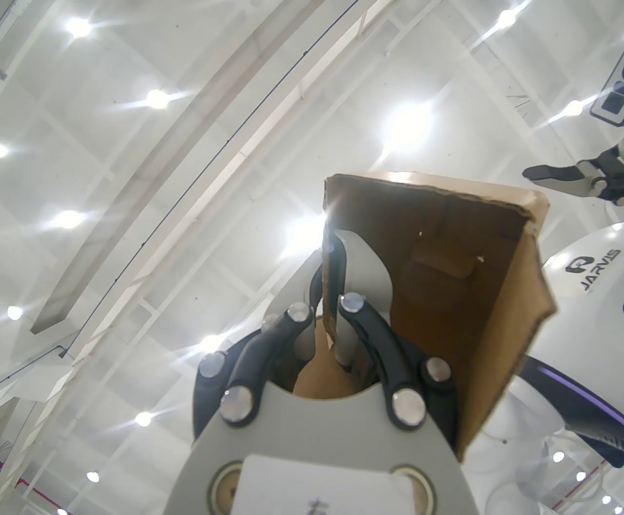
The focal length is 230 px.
<question>Is it the spot at pixel <123, 328> or the spot at pixel <355, 273> that's closer to the camera?</question>
<answer>spot at pixel <355, 273></answer>
<question>How far off is the spot at pixel <428, 154> from whoever took this picture? (Unit: mm) Roughly is fine. Digits only.</question>
<answer>4264</answer>
<question>Check if the spot at pixel <101, 386> is closer to camera than the spot at pixel <206, 407>. Write 1 for yes and 0 for no.</question>
<answer>0</answer>
<question>So how far is the spot at pixel <101, 386> from the spot at pixel <404, 378>? (Unit: mm) Roughly is fine. Digits only.</question>
<answer>7524</answer>
<question>So how far away from us is the spot at pixel <495, 382> in this picture? (Unit: mm) Roughly is fine. Digits only.</question>
<answer>68</answer>
